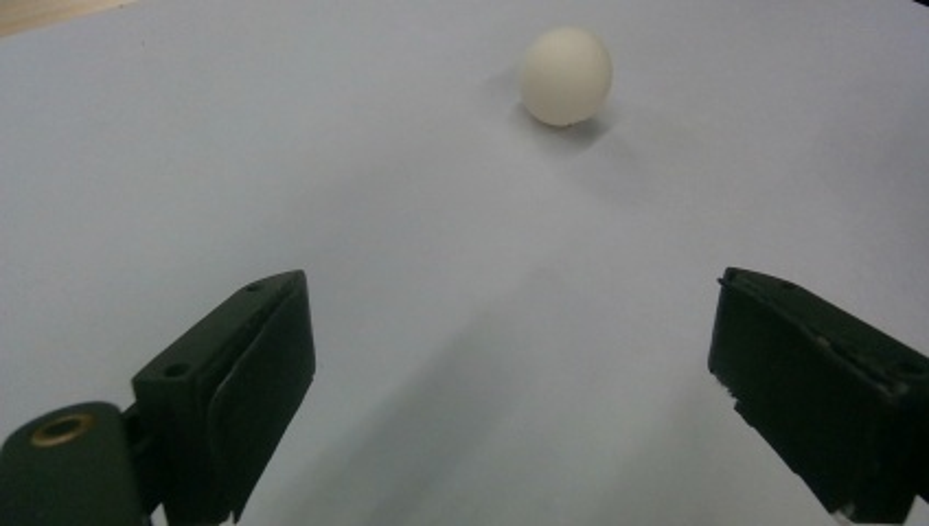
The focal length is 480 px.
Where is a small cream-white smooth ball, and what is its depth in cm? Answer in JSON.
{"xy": [566, 77], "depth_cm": 19.0}
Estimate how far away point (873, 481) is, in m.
0.055
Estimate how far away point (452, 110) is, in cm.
21.8
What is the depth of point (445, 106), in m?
0.219
